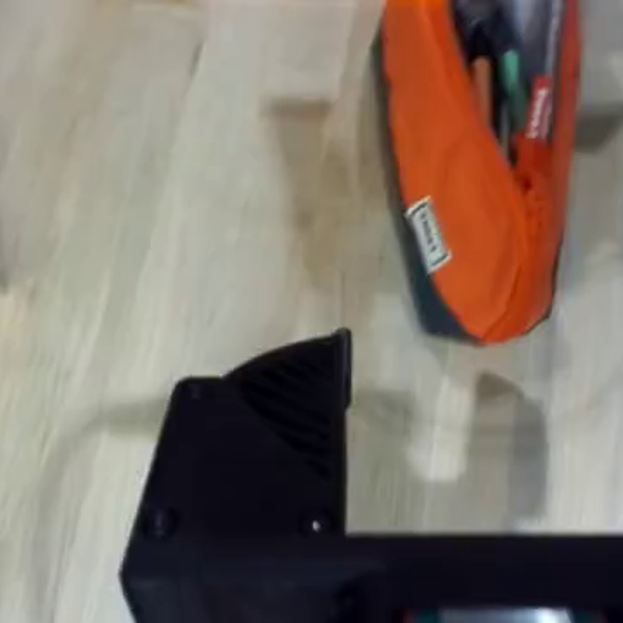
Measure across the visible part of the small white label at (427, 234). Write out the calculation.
Physical size ≈ 3.8 cm
Edges: (416, 202), (439, 268)
Size in the image = √((439 - 416)² + (268 - 202)²) = 70 px
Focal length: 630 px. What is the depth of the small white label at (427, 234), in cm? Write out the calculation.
Depth = focal length · physical size / size in the image = 630 · 3.8 / 70 = 34.2 cm
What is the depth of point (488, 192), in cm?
29.6
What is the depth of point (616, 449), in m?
0.375
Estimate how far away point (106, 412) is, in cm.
34.9
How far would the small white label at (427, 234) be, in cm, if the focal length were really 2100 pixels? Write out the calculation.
Depth = focal length · physical size / size in the image = 2100 · 3.8 / 70 = 114.0 cm
